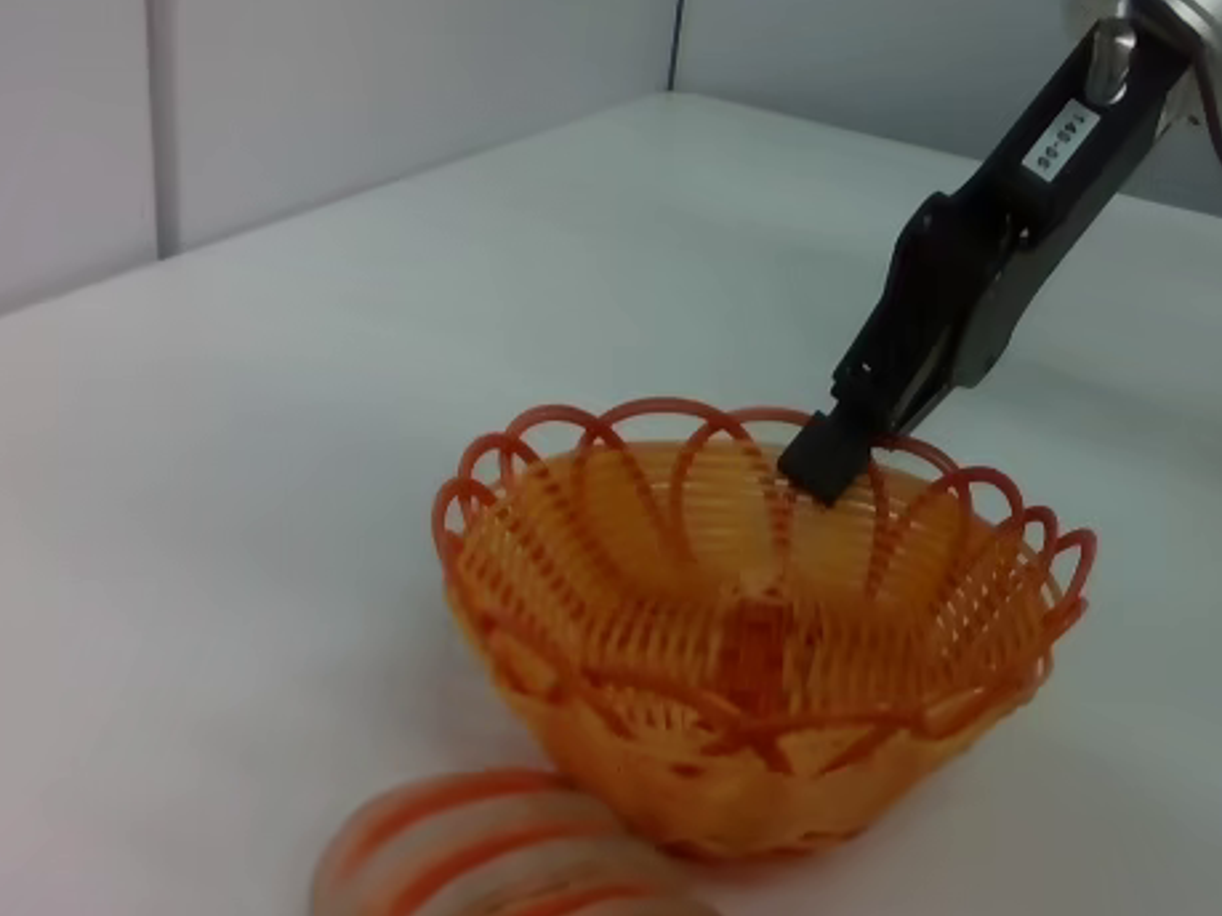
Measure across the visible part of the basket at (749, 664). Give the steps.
Actual size ≈ 12.5 cm
Edges: (442, 563), (1025, 700)
Apparent size = √((1025 - 442)² + (700 - 563)²) = 599 px
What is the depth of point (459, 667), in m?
0.384
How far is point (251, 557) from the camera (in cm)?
41.6
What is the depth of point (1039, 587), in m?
0.368
